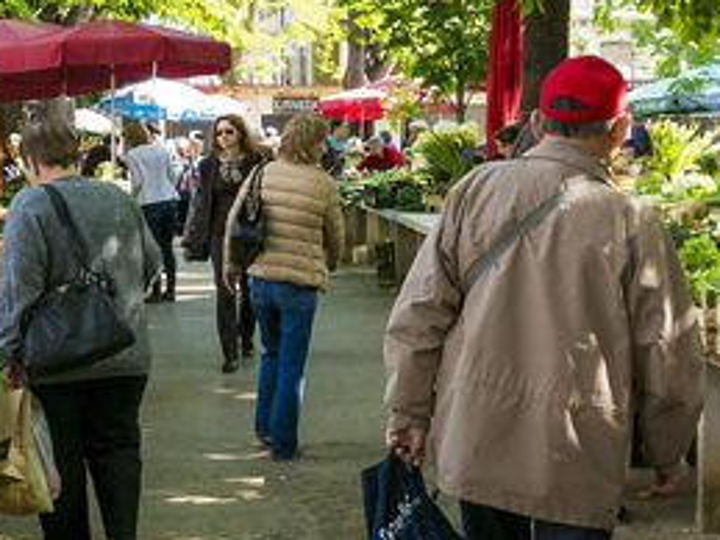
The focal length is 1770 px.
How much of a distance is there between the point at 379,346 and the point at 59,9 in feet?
35.5

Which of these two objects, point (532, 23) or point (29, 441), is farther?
point (532, 23)

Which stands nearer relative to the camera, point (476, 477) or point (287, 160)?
point (476, 477)

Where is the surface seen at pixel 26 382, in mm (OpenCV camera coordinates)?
(-1143, 386, 6047)

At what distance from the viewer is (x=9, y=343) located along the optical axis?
599 centimetres

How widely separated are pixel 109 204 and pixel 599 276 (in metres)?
2.62

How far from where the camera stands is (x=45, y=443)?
20.0 ft

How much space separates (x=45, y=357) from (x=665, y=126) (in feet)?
28.7

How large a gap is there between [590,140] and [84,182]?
8.30 feet

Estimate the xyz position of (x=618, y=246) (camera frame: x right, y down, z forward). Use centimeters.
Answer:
(58, -5, 399)

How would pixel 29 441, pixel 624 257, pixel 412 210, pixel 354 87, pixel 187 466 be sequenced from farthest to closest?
pixel 354 87
pixel 412 210
pixel 187 466
pixel 29 441
pixel 624 257

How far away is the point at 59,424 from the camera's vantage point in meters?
6.17

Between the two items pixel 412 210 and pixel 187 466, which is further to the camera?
pixel 412 210

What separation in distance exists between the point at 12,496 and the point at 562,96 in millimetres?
2669

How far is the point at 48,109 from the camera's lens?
21.7 metres

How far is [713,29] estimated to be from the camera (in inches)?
512

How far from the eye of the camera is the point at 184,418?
10.1m

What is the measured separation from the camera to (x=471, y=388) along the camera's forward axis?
4.04 metres

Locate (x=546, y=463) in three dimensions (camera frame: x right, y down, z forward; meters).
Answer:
(0.42, 0.43, 3.95)

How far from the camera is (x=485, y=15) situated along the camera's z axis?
20875 mm

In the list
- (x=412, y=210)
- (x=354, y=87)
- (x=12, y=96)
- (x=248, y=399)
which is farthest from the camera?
(x=354, y=87)

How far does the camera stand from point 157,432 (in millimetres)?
9671

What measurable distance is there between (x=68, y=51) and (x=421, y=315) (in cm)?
776
